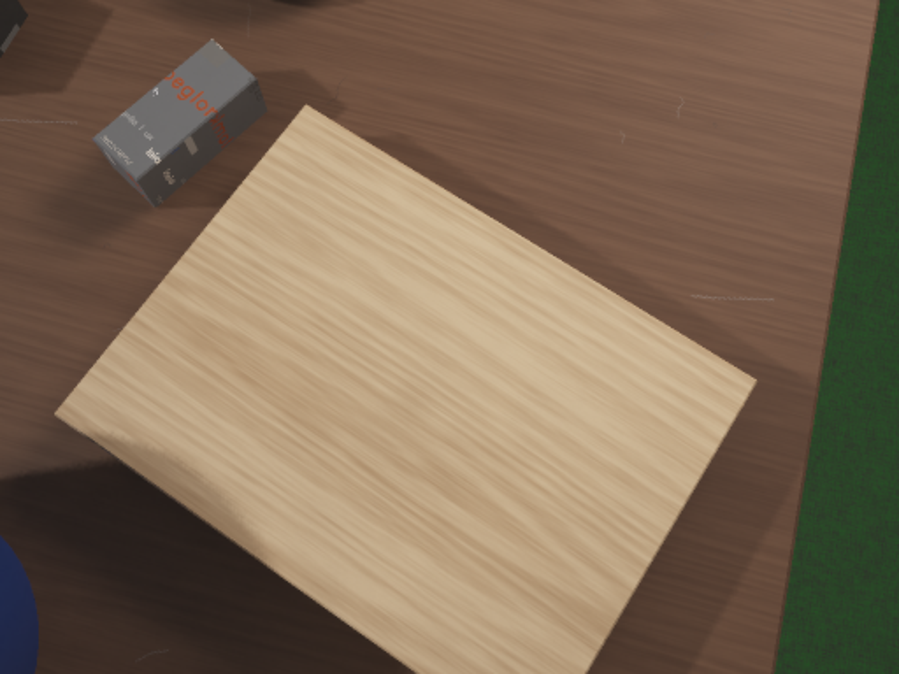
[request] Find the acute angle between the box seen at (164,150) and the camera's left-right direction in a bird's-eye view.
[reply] approx. 46 degrees
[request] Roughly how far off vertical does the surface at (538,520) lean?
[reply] approx. 90 degrees
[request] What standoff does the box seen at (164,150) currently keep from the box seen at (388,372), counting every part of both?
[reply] approx. 1 inch
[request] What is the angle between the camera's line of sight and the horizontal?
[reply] approx. 73 degrees
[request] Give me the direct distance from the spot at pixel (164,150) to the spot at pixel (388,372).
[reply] approx. 5 inches
